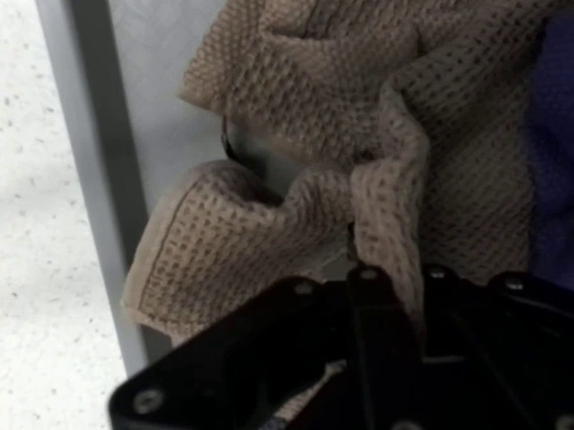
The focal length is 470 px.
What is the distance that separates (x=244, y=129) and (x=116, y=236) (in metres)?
0.07

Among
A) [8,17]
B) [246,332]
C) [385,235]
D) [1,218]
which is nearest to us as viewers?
[246,332]

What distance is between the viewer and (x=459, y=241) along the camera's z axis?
0.18 metres

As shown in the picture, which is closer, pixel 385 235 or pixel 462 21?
pixel 385 235

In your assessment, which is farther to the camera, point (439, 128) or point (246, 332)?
point (439, 128)

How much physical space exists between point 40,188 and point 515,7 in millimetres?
201

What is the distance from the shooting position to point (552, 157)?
171mm

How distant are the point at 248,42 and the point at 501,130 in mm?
100

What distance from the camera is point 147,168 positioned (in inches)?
8.04

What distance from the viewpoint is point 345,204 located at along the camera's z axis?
16.1cm

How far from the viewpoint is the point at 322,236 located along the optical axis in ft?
0.55

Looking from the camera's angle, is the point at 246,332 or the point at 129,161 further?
the point at 129,161

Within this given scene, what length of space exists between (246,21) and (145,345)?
0.15 meters

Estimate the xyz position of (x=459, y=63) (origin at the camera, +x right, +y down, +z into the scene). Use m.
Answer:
(0.058, -0.051, 0.156)

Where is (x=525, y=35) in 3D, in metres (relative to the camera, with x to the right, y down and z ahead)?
(0.081, -0.061, 0.158)

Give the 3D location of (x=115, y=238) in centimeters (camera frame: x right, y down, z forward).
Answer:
(-7.2, 1.0, 19.7)

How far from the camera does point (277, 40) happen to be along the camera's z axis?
0.548 ft

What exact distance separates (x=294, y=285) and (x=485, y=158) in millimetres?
96

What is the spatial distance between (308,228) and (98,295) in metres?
0.12

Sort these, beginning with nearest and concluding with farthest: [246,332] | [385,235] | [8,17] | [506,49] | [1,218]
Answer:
[246,332], [385,235], [506,49], [8,17], [1,218]

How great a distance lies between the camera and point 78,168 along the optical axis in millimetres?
187

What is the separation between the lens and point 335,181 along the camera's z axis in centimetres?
16.1

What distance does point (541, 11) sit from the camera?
0.511ft
